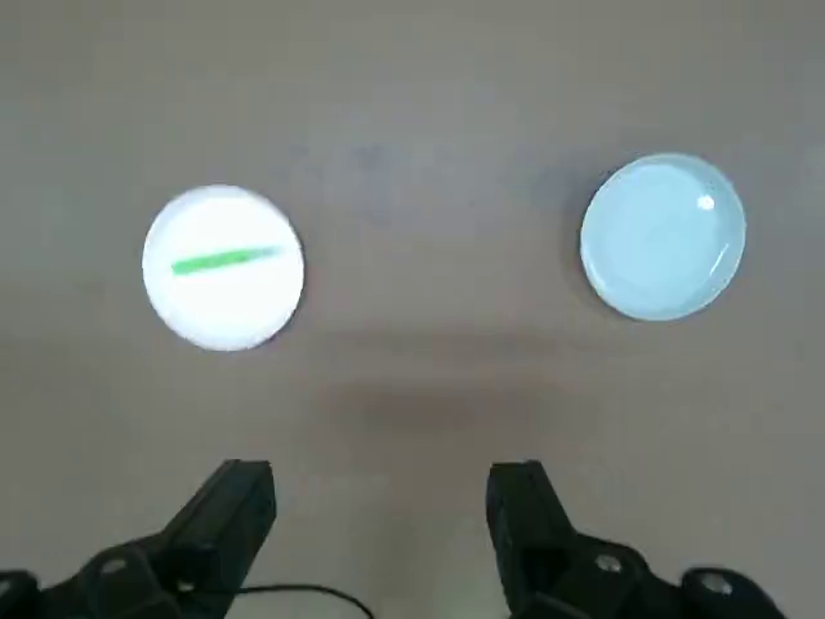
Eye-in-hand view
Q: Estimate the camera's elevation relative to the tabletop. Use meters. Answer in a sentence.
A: It's 0.581 meters up.
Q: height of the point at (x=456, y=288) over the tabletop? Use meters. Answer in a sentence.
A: It's 0.000 meters up.
